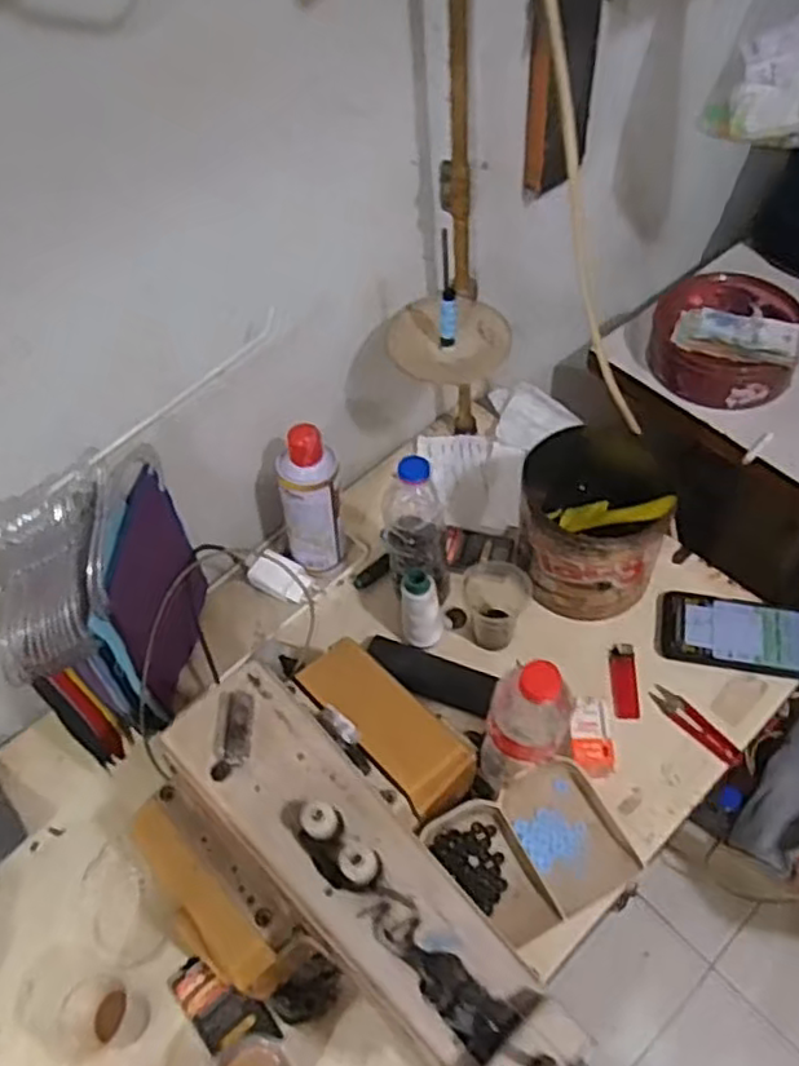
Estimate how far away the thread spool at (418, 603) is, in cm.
83.3
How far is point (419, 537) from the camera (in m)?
0.806
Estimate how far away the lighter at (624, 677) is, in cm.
84.1
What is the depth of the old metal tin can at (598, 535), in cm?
86.9
